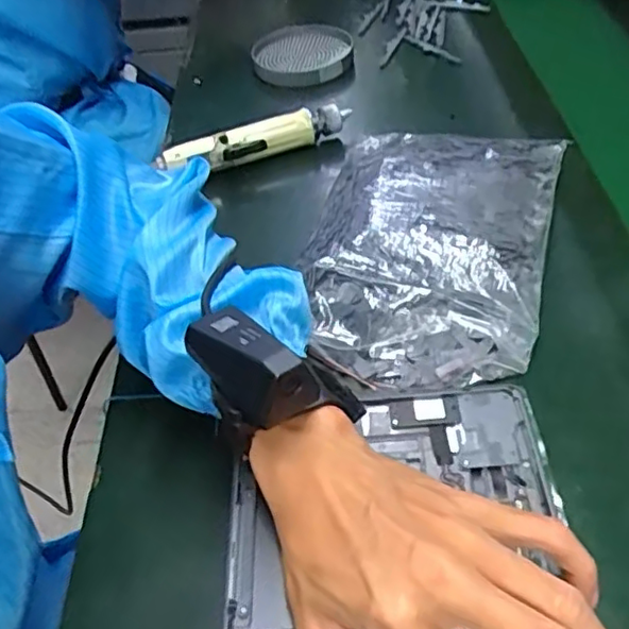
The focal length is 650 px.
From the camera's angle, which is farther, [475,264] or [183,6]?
[183,6]

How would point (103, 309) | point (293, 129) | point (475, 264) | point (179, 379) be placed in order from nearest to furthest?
point (179, 379), point (103, 309), point (475, 264), point (293, 129)

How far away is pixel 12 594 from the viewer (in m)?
0.342

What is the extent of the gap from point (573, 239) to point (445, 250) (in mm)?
118

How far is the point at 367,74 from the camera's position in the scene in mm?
746

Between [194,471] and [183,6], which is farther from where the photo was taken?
[183,6]

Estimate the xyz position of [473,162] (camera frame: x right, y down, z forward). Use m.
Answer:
(0.133, -0.128, 0.546)

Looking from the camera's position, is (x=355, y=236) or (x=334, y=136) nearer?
(x=355, y=236)

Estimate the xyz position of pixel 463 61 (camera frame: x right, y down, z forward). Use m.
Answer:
(0.166, -0.283, 0.727)

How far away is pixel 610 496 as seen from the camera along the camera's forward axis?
14.17 inches

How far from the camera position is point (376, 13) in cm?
84.4

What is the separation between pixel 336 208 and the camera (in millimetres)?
532

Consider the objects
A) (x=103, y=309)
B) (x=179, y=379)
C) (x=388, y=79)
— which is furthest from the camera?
(x=388, y=79)

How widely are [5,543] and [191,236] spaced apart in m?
0.188

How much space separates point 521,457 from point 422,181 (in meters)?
0.251

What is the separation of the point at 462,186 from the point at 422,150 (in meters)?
0.073

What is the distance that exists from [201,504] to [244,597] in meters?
0.101

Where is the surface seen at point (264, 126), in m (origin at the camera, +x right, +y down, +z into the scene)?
(-0.047, -0.174, 0.604)

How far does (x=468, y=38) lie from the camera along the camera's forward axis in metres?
0.778

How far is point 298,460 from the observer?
1.036 ft

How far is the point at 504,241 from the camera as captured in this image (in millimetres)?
476

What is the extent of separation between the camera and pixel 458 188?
0.514 meters

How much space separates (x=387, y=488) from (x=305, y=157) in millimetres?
417
